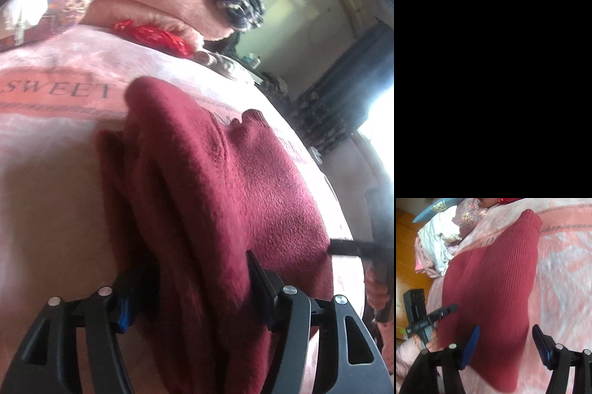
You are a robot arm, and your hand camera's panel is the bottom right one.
Q: What distance separates the point at (x=520, y=250) from the camera? No need to be exact.
A: 5 inches
Q: When you look at this picture and think about how far things are from the camera, which would you say is nearer, the point at (x=524, y=277) or the point at (x=485, y=253)?
A: the point at (x=524, y=277)
Q: How far does the point at (x=473, y=226) lie from the point of view of this shot? No need to be exact.
A: 21 inches
Q: Which is closer to where the photo was taken from, the point at (x=492, y=214) or the point at (x=575, y=269)?
A: the point at (x=575, y=269)
